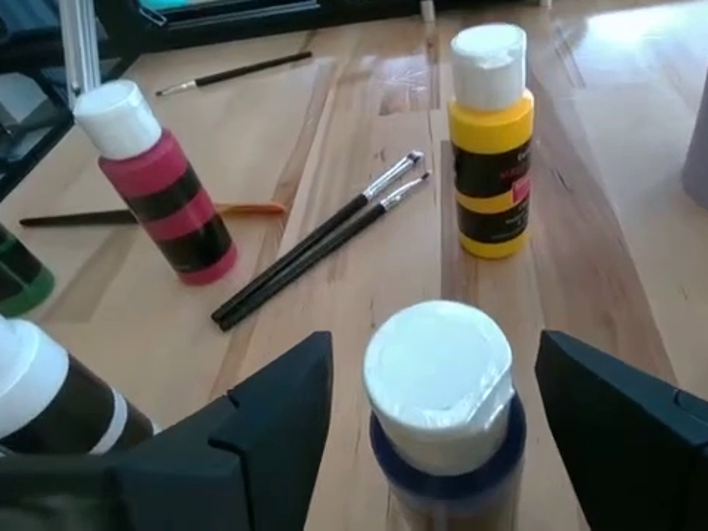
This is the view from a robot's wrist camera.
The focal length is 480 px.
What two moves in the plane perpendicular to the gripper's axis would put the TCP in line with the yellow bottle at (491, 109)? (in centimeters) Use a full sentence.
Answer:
The sideways and vertical offset from the gripper's axis to the yellow bottle at (491, 109) is 2.4 cm right and 4.7 cm up.
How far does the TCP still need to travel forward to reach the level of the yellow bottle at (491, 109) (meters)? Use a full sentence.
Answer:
Only counting the approach direction, the yellow bottle at (491, 109) is forward of the fingertip plane by 0.088 m.
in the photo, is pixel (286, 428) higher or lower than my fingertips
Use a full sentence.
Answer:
Pixel (286, 428) is lower in the photo.
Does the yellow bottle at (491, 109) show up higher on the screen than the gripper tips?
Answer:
Yes.
